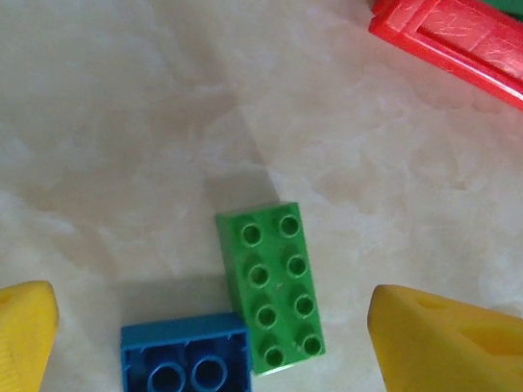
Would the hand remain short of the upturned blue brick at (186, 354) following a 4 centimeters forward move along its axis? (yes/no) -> No
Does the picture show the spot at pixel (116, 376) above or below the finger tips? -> In the picture, the spot at pixel (116, 376) is below the finger tips.
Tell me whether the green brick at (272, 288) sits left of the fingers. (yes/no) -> No
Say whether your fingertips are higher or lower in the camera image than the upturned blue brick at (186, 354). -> In the camera image, the fingertips appear higher than the upturned blue brick at (186, 354).
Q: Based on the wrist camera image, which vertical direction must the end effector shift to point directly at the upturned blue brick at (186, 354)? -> It's down.
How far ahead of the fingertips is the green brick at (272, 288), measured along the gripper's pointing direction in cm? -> Still 4.4 centimeters.
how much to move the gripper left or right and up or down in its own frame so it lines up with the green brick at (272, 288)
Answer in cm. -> Move 2.4 centimeters to the right and 3.8 centimeters down.
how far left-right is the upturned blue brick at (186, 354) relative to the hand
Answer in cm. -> That's 1.0 centimeters to the left.
